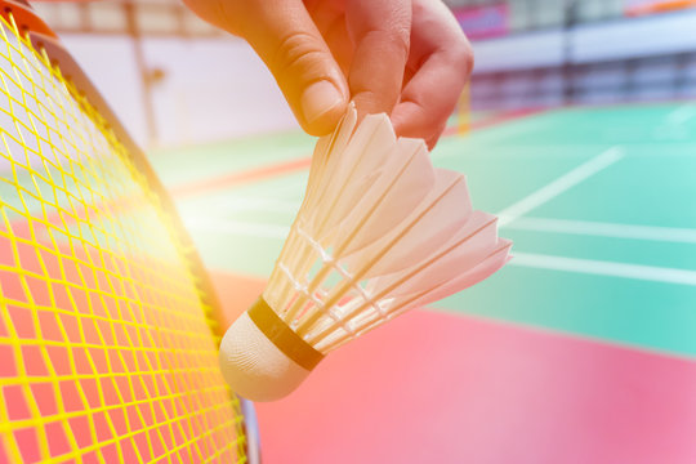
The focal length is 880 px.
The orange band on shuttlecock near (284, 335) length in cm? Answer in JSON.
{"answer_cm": 2.5}
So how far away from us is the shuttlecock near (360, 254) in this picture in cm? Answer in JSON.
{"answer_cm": 24.7}
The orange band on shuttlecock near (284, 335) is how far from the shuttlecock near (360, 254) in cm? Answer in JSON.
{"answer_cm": 3.2}
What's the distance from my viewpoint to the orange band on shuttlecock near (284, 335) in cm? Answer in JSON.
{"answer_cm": 24.9}
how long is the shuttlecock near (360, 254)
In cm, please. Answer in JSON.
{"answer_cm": 8.5}
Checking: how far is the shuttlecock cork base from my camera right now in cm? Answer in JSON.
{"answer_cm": 24.9}
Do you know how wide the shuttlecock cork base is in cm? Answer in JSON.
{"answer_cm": 2.6}
